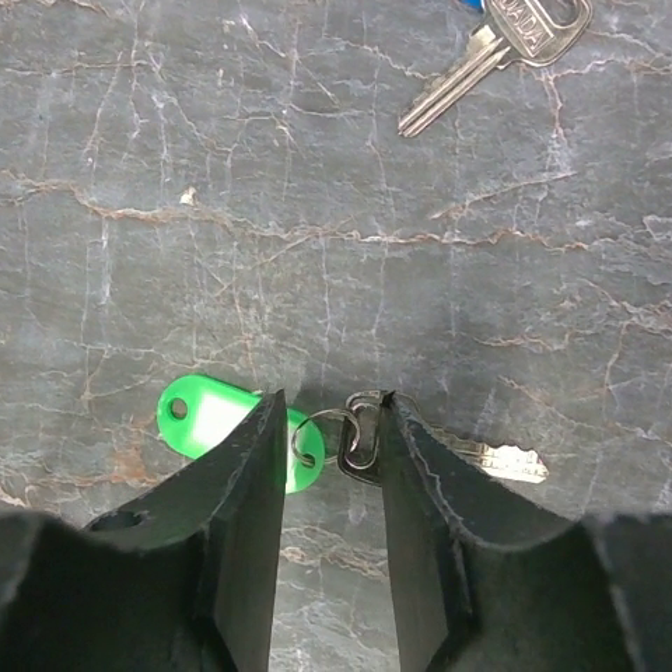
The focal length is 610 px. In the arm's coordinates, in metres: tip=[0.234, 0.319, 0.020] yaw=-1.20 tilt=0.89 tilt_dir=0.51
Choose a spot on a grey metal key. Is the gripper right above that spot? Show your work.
Grey metal key: pixel (521, 35)
Where the gripper would land: (339, 401)
Gap right in the picture ~ 0.046 m
Gap up in the picture ~ 0.091 m
Picture right, in the arm's axes = (cos(yaw), sin(yaw)) = (cos(-1.20), sin(-1.20)) = (0.362, -0.932)
Picture up, in the arm's axes = (-sin(yaw), cos(yaw)) = (0.932, 0.362)
Move = gap right * picture right + gap up * picture up = 0.046 * (0.362, -0.932) + 0.091 * (0.932, 0.362) = (0.101, -0.010) m
Goal = tip + move = (0.234, 0.319) + (0.101, -0.010) = (0.335, 0.309) m
Distance to move = sqrt(0.101**2 + (-0.010)**2) = 0.101 m
Lined up (within 0.02 m)? 0.101 >= 0.02, so no
